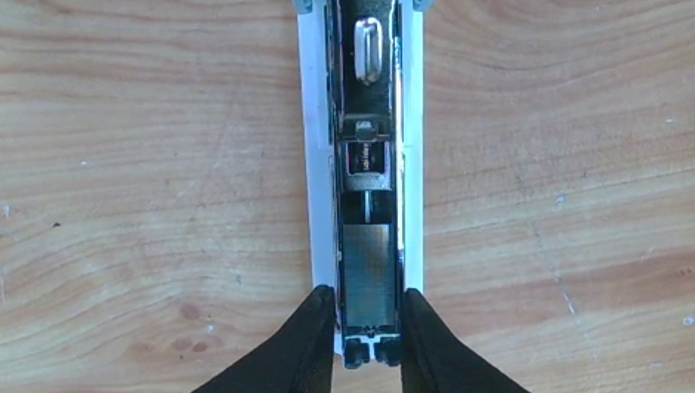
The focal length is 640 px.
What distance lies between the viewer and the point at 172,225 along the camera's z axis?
17.5cm

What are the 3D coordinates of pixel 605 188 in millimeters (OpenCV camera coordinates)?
(71, -2, 173)

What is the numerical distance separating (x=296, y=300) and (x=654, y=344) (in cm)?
10.7

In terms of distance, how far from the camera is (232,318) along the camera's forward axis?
18.3 cm

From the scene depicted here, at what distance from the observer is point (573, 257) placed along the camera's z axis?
0.586 feet

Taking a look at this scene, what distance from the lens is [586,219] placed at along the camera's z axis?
0.176 meters

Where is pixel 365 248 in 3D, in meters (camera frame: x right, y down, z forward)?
(0.004, 0.012, 0.140)

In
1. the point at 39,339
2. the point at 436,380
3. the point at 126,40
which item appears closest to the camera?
the point at 436,380

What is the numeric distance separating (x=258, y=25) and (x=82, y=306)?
9.3 centimetres

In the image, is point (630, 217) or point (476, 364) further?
point (630, 217)

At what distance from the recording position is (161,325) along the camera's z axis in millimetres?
183

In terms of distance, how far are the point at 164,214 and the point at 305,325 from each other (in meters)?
0.075

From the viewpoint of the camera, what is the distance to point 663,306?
0.600ft

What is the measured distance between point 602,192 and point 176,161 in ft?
0.380

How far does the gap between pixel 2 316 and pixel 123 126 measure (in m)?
0.067

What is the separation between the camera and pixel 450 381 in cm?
8.8

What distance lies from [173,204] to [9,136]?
4.5 centimetres

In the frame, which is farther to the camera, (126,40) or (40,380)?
(40,380)

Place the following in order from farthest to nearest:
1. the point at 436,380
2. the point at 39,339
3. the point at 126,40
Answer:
the point at 39,339 → the point at 126,40 → the point at 436,380

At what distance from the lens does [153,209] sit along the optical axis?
174mm

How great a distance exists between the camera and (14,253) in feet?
0.581

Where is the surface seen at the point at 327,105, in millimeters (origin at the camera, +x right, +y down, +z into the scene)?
(-4, -19, 133)
